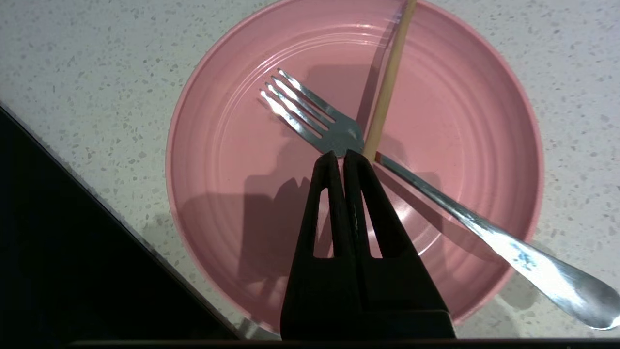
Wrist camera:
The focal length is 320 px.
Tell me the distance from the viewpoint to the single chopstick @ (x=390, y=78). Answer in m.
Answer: 0.17 meters.
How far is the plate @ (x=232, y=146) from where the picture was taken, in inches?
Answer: 7 inches.
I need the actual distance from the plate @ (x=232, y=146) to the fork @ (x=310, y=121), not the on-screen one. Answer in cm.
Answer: 5 centimeters.
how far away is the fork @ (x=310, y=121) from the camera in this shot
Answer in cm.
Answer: 19 centimeters.
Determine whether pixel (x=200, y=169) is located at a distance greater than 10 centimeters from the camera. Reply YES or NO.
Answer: YES.
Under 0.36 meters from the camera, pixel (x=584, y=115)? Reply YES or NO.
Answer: YES.
